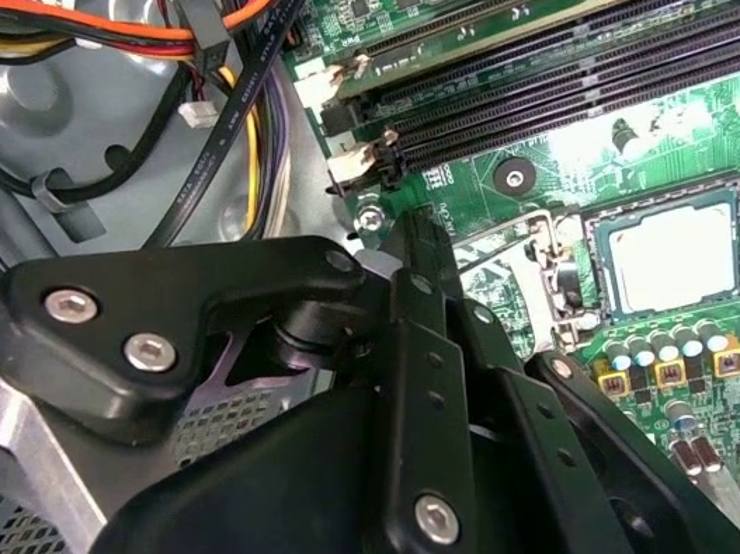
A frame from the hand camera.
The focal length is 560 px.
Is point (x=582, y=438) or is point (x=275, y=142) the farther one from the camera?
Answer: That's point (x=275, y=142).
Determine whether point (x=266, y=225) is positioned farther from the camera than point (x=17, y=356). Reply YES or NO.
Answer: YES
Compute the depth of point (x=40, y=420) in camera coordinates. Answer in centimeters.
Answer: Point (x=40, y=420) sits about 6.7 cm away.
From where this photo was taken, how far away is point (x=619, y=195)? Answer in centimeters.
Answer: Approximately 16.0 cm.
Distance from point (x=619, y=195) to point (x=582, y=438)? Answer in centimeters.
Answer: They're about 8.1 cm apart.
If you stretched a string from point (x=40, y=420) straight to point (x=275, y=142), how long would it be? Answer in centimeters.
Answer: Roughly 10.2 cm in a straight line.
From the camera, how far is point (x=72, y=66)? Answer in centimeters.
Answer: Maybe 16.4 cm.
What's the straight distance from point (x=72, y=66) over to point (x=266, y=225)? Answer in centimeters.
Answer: Best guess: 7.5 cm.
